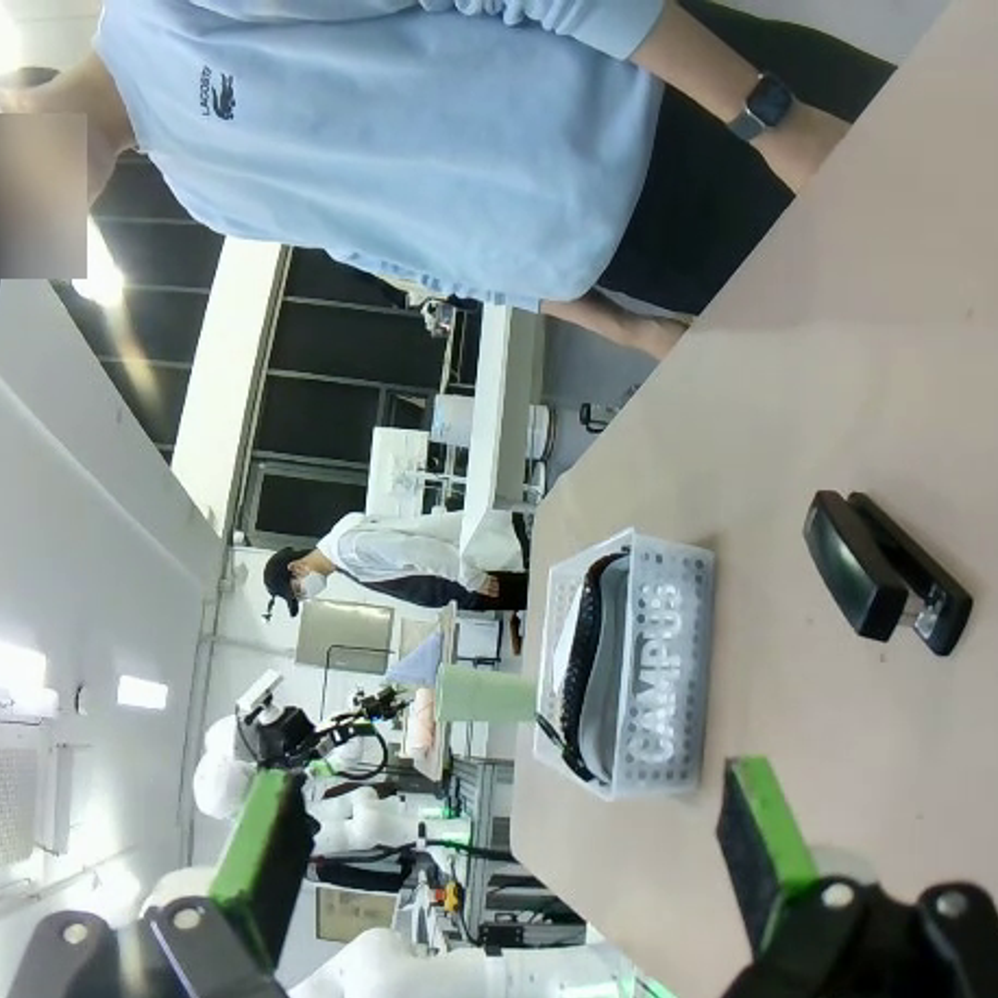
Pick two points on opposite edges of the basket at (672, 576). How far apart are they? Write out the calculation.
Real size ≈ 20.5 cm
Edges: (614, 799), (634, 532)
Size in the image = √((634 - 614)² + (799 - 532)²) = 268 px
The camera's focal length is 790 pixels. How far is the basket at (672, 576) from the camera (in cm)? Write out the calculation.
Depth = focal length × real size / size in the image = 790 × 20.5 / 268 = 60.4 cm
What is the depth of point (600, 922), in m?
0.760
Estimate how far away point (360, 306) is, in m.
6.205
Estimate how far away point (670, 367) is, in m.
0.761
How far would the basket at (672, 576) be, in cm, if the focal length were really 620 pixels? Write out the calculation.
Depth = focal length × real size / size in the image = 620 × 20.5 / 268 = 47.4 cm
